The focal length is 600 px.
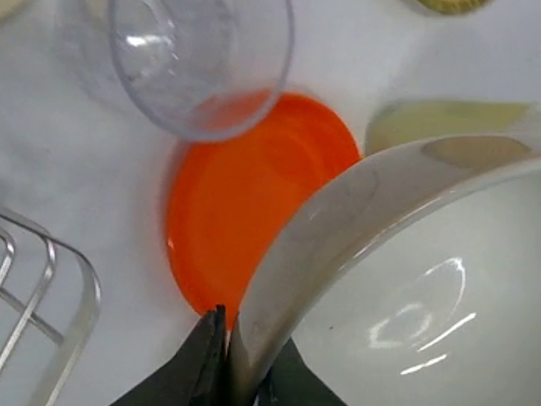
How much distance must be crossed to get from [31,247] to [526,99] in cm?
44.0

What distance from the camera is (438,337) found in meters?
0.175

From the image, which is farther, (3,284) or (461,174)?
(3,284)

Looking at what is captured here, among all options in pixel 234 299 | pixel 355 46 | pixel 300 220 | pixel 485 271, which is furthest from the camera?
pixel 355 46

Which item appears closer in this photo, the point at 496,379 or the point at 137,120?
the point at 496,379

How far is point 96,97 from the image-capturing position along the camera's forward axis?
0.992ft

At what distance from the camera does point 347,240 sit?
10.5cm

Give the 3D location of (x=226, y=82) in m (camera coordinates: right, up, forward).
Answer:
(-0.025, 0.068, 0.346)

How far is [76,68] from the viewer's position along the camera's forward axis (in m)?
0.294

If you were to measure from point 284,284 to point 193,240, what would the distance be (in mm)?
236

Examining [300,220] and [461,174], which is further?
[300,220]

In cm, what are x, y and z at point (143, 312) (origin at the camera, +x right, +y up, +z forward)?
(-7.4, -6.4, 34.2)

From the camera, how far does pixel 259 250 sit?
37.8cm

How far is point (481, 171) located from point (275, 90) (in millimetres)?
262

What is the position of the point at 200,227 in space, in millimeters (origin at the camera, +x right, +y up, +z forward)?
(-40, -15, 345)

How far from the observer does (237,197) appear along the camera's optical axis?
35.9 centimetres

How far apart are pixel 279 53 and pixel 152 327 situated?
0.593 ft

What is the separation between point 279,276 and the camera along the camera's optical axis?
115 millimetres

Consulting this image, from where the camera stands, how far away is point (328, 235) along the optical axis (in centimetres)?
11.4

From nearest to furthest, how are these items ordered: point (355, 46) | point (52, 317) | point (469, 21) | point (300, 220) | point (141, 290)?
1. point (300, 220)
2. point (52, 317)
3. point (141, 290)
4. point (355, 46)
5. point (469, 21)

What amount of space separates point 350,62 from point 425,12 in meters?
0.079

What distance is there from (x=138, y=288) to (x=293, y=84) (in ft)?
0.513

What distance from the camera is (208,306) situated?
1.158 feet
